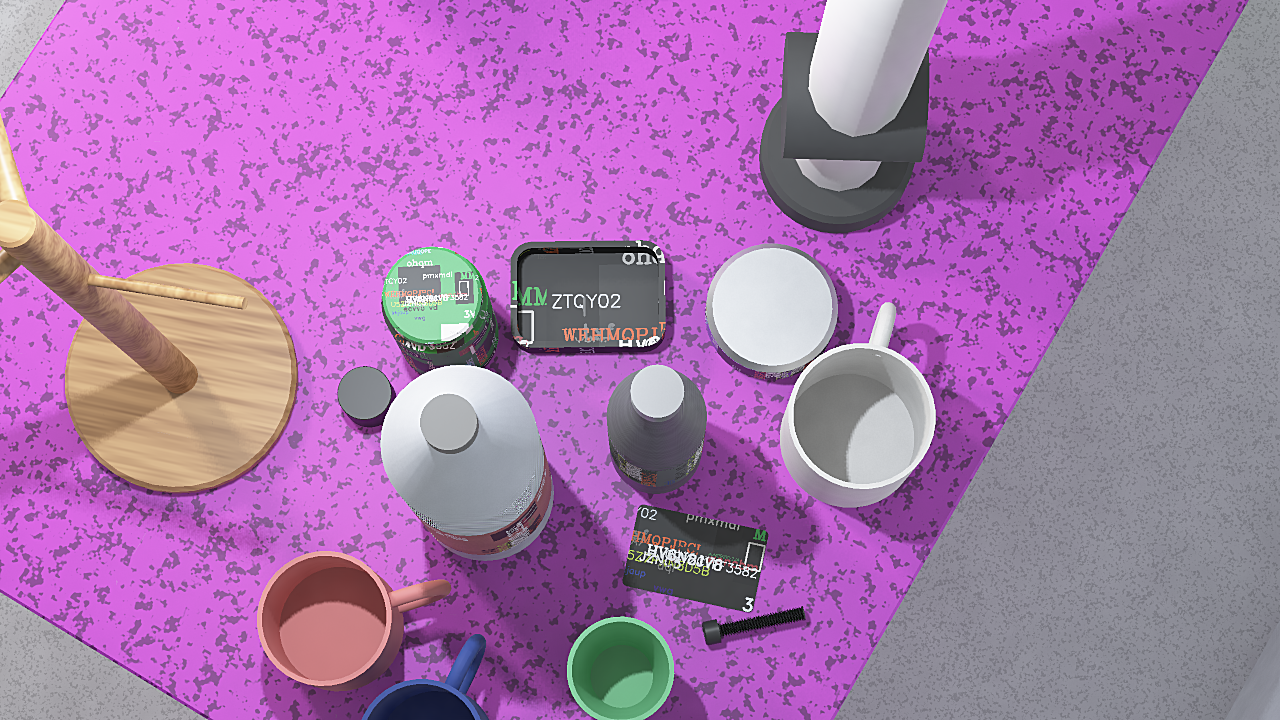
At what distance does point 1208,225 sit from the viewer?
7.696ft

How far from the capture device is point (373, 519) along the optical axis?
1615 millimetres

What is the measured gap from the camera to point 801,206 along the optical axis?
1614mm

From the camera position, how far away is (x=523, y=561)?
5.281 feet

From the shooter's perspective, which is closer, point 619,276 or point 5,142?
point 5,142

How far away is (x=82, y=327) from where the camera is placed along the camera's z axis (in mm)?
1623

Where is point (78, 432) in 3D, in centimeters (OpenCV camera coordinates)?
(-36.3, 4.7, 161.3)

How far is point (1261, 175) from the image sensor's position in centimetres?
235.4

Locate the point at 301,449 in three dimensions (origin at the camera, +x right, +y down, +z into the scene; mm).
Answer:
(-220, 58, 1623)

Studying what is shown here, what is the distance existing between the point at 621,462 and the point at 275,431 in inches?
9.35

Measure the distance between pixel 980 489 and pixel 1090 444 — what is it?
111mm

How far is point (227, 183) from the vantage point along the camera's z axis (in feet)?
5.425

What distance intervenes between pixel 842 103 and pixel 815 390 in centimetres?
26.9

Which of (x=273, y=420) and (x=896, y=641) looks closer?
(x=273, y=420)

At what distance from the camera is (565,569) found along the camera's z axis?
1.609 meters

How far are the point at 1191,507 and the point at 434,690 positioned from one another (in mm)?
964

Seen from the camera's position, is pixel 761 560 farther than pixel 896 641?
No
